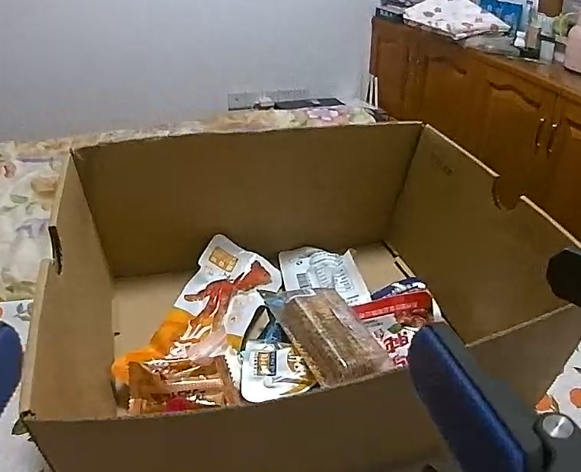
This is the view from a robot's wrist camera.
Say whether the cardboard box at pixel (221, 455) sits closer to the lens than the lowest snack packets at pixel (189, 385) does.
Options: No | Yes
Yes

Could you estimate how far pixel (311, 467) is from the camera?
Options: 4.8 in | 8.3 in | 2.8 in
8.3 in

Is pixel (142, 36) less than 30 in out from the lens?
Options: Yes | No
No

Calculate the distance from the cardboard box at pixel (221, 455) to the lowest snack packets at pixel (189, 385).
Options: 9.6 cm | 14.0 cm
9.6 cm

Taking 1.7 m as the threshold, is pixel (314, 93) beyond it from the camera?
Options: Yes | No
Yes

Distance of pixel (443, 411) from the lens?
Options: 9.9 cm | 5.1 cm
9.9 cm

